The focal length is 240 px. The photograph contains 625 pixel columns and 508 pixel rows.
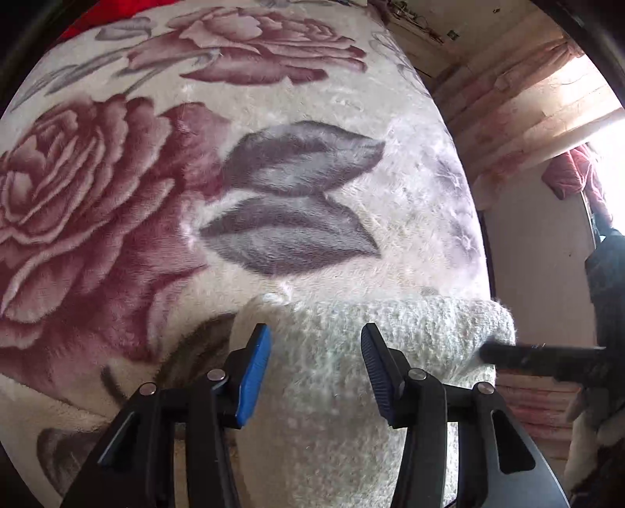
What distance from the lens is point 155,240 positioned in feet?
0.678

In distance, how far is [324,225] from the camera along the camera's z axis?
0.265 metres

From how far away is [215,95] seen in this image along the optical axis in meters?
0.248

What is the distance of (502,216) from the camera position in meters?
0.869

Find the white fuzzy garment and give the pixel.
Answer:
(352, 391)

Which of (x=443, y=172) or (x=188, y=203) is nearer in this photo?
(x=188, y=203)

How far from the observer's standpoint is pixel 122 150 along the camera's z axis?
0.650 ft

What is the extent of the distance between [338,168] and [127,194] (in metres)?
0.258

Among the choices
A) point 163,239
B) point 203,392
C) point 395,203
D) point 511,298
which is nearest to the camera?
point 203,392

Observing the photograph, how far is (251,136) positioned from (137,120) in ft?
0.546

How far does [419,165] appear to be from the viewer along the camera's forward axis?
0.304m

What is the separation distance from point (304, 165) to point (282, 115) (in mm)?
86

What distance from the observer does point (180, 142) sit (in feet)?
0.761

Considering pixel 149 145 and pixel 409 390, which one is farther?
pixel 149 145

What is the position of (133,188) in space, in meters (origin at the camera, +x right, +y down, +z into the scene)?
(-0.203, -0.086, 0.203)

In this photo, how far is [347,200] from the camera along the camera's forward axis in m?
0.278

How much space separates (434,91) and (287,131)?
132.9 centimetres

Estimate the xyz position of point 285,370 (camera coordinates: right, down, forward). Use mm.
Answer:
(-15, 58, 122)

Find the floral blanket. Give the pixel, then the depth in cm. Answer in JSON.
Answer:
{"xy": [156, 195], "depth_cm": 21.4}
